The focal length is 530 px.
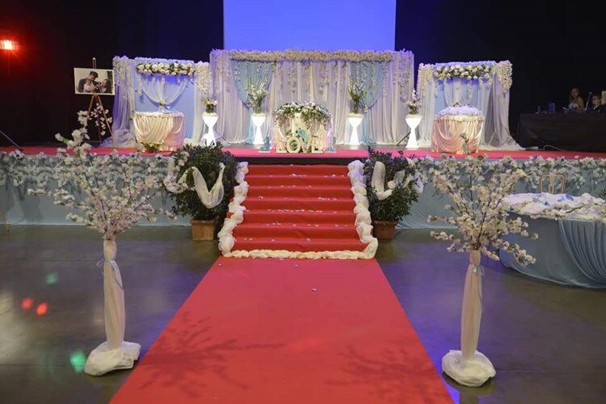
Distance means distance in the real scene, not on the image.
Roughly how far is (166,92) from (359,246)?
21.7 feet

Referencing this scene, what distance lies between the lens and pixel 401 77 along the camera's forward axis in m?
11.5

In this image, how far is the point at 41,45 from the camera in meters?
11.7

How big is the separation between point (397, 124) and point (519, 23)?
390 centimetres

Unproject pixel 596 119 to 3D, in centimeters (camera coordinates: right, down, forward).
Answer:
(526, -147, 951)

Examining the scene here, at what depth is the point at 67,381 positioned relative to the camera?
3.26 meters

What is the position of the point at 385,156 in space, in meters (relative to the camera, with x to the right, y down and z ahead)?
(1.11, -0.62, 7.16)

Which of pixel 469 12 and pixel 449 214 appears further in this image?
pixel 469 12

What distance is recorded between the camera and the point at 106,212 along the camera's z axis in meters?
3.40

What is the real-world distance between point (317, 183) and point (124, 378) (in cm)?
467

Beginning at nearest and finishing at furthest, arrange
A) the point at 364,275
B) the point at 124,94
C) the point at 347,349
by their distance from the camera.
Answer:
the point at 347,349 → the point at 364,275 → the point at 124,94

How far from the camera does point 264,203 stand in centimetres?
700

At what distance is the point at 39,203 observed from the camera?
778 cm

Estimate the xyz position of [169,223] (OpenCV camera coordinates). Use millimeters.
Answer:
(-1938, 310, 7695)

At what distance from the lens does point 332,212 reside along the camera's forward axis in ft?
22.5

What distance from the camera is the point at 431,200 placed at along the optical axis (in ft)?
25.2

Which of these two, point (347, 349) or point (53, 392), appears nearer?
point (53, 392)

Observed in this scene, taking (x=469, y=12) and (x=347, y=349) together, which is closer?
(x=347, y=349)

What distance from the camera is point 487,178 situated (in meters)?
7.73

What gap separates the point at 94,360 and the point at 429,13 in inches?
459

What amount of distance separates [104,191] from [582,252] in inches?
171

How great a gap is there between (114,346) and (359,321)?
1844 mm

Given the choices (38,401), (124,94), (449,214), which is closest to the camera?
(38,401)
